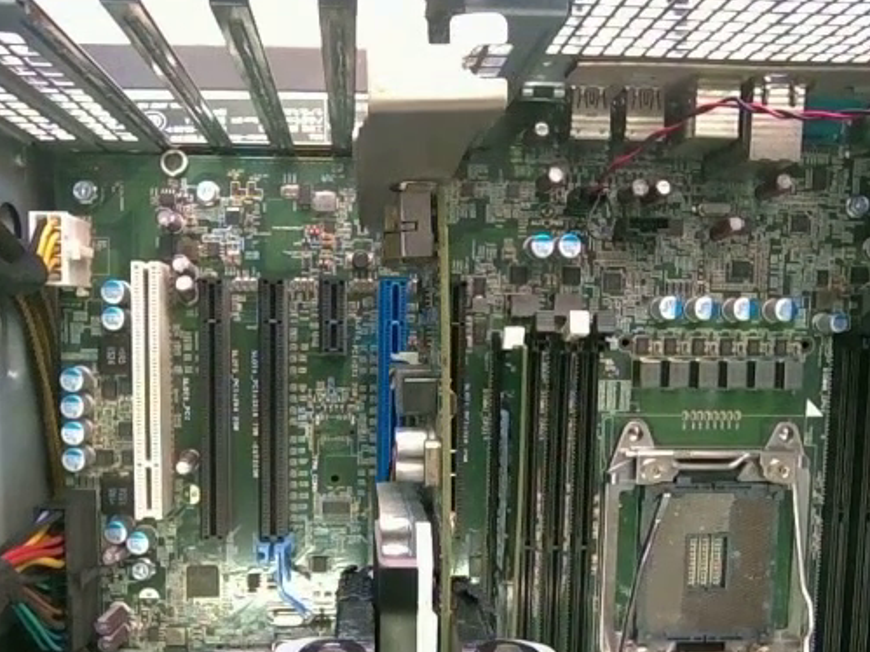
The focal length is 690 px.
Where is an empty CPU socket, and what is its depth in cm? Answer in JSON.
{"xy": [705, 553], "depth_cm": 24.9}
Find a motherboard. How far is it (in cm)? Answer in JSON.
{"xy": [288, 220], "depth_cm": 23.7}
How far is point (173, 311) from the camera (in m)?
0.24
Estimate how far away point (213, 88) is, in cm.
17.6
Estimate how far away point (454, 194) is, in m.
0.24
